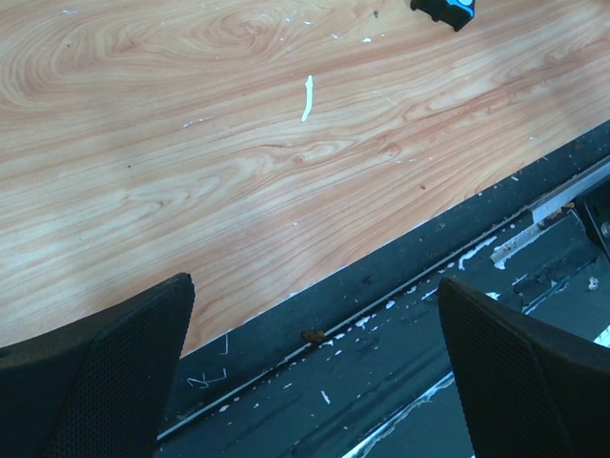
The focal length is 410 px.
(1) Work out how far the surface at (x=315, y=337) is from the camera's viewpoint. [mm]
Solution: ~257 millimeters
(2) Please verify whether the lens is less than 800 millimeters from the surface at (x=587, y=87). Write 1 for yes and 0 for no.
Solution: 1
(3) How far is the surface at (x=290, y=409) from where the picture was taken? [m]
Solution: ~0.234 meters
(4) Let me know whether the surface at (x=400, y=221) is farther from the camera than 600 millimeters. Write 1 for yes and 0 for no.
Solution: 0
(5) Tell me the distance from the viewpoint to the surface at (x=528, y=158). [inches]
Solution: ~13.2 inches
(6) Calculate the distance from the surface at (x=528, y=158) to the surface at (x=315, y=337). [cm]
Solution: ~23.3 centimeters
